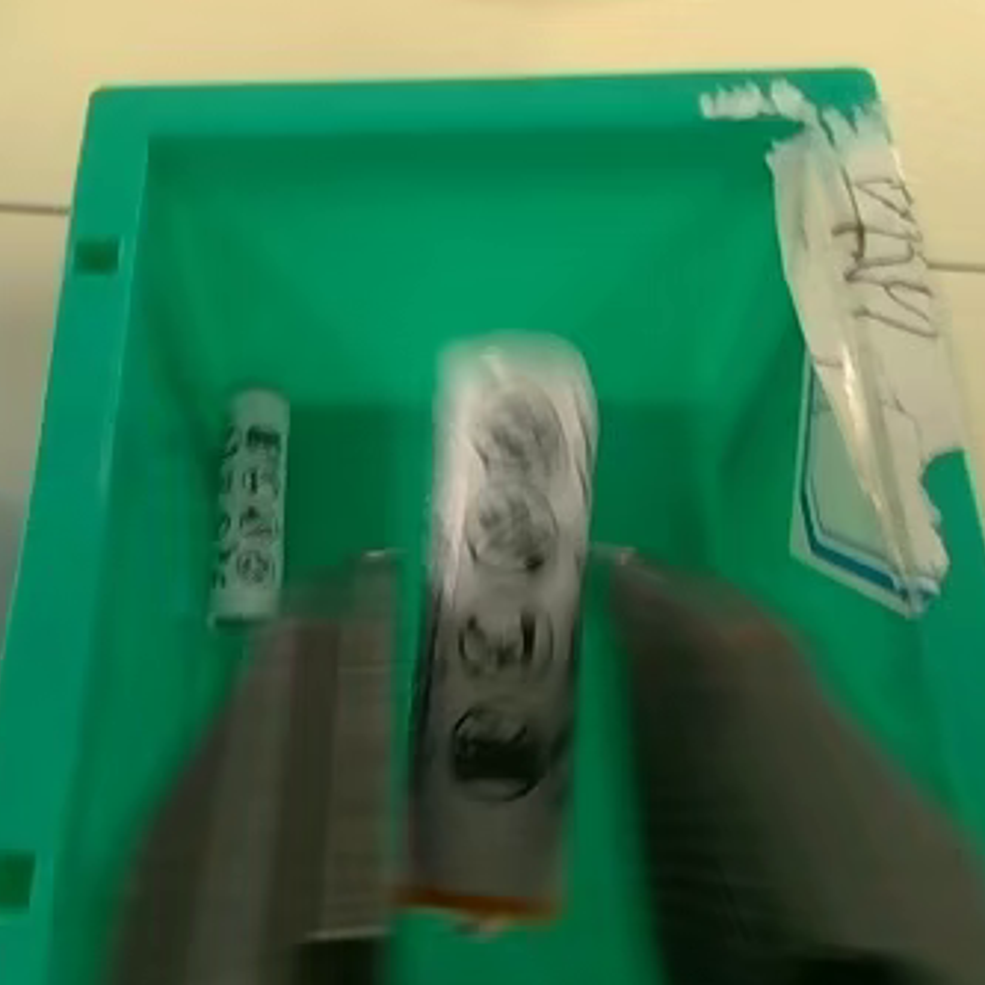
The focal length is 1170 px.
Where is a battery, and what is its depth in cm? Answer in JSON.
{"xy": [519, 415], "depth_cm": 10.2}
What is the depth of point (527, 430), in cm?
10.2
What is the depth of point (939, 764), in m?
0.132
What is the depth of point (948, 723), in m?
0.132
